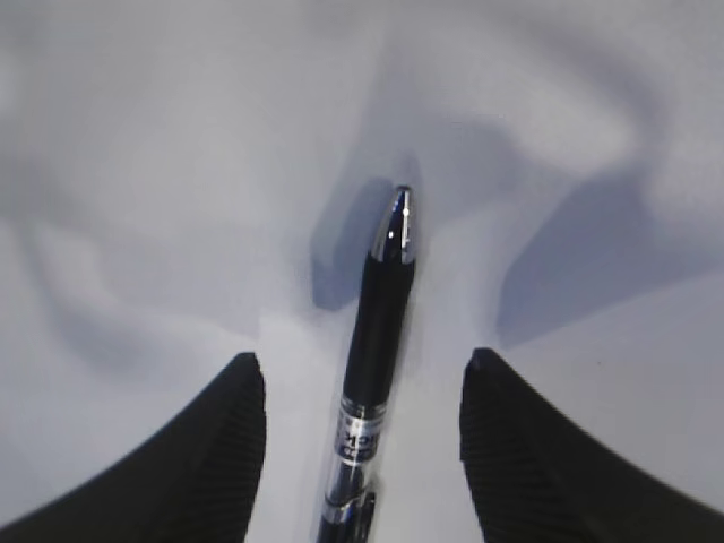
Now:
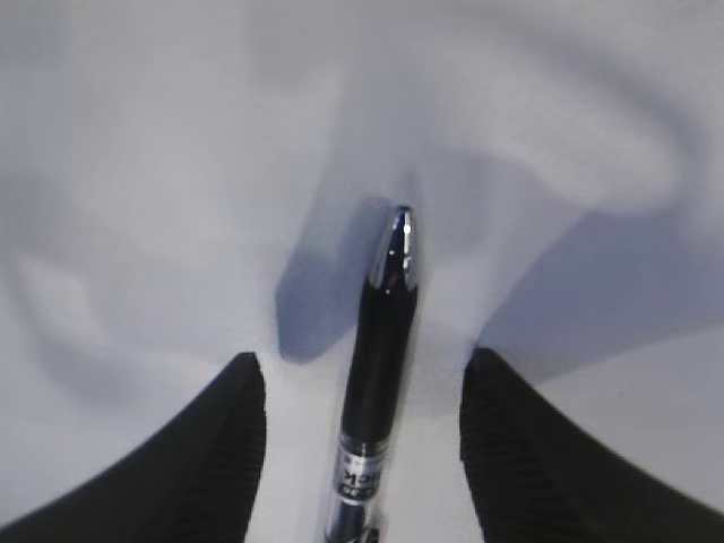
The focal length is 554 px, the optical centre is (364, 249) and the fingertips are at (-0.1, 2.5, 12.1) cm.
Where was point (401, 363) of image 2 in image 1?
[398, 333]
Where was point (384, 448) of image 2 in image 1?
[382, 412]
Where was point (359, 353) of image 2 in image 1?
[360, 323]
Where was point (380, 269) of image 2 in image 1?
[381, 247]
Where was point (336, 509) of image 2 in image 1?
[337, 470]
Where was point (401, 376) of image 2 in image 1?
[398, 344]
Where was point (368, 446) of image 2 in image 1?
[367, 409]
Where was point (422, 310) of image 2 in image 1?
[419, 285]
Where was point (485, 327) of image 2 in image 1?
[487, 294]
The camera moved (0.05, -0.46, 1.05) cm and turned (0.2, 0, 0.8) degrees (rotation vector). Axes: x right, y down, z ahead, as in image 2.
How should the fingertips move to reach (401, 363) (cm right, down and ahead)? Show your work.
Same point in image 1: (398, 333)
Lens distortion: small
Corrected for the turn = (398, 333) rotated by (-0.2, 0, -0.8) degrees = (399, 334)
Shift in y = 334 - 363 = -29 px
Pixels from centre = 334 - 249 = 85 px
Depth = (focal length × move down - pixels from centre × move ahead) / shift = (554 × (-0.46) - 85 × 1.05) / (-29) = (-254.84 - 89.25) / (-29) = -344.09 / (-29) = 11.9 cm
Right of the camera = (x - centre x) × depth / focal length = (401 - 364) × 11.9 / 554 = 0.8 cm
Down from the camera = (y - centre y) × depth / focal length = (363 - 249) × 11.9 / 554 = 2.4 cm
From the fingertips = (right, down, depth) - fingertips = (0.8, 2.4, 11.9) - (-0.1, 2.5, 12.1) = (0.9, -0.1, -0.2) cm
Would the fingertips close on that exact spot? yes
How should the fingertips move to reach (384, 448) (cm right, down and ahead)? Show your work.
Same point in image 1: (382, 412)
Lens distortion: small
Corrected for the turn = (382, 412) rotated by (-0.2, 0, -0.8) degrees = (384, 414)
Shift in y = 414 - 448 = -34 px
Pixels from centre = 414 - 249 = 165 px
Depth = (focal length × move down - pixels from centre × move ahead) / shift = (554 × (-0.46) - 165 × 1.05) / (-34) = (-254.84 - 173.25) / (-34) = -428.09 / (-34) = 12.6 cm
Right of the camera = (x - centre x) × depth / focal length = (384 - 364) × 12.6 / 554 = 0.5 cm
Down from the camera = (y - centre y) × depth / focal length = (448 - 249) × 12.6 / 554 = 4.5 cm
From the fingertips = (right, down, depth) - fingertips = (0.5, 4.5, 12.6) - (-0.1, 2.5, 12.1) = (0.6, 2.0, 0.5) cm
Would the fingertips close on that exact spot? no
